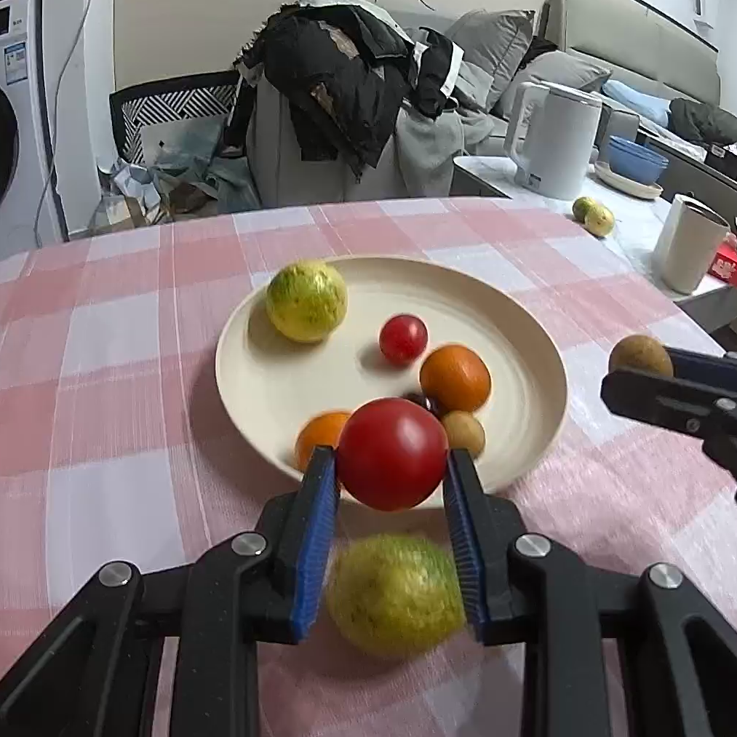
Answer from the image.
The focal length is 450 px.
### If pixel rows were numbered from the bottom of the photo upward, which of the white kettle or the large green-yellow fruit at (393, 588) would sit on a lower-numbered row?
the large green-yellow fruit

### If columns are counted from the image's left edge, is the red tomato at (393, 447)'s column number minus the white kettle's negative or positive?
negative

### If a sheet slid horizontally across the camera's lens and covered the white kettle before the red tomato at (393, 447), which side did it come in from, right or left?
right

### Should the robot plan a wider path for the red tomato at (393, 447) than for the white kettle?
no

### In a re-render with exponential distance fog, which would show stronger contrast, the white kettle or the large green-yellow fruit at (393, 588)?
the large green-yellow fruit

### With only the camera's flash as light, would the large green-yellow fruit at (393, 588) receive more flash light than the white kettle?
yes

